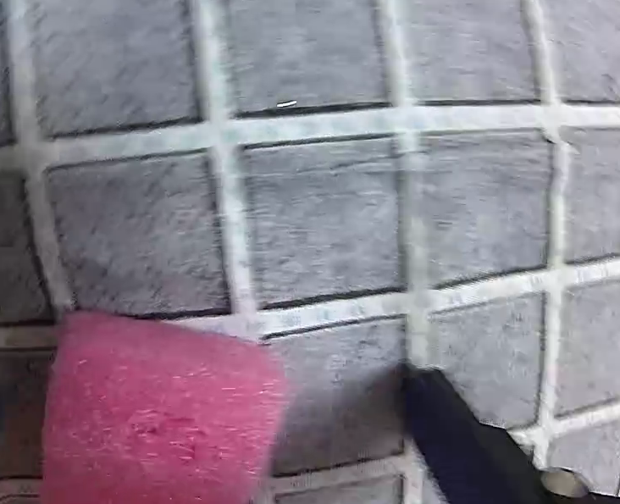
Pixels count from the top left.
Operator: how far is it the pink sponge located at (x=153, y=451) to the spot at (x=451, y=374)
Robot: Around 0.070 meters.
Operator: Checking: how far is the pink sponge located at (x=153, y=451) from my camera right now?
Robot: 0.092 meters or so.
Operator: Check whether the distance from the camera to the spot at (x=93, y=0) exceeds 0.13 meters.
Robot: No
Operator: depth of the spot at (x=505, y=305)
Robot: Roughly 0.120 meters from the viewpoint.
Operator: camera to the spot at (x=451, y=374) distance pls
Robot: Roughly 0.120 meters from the viewpoint.
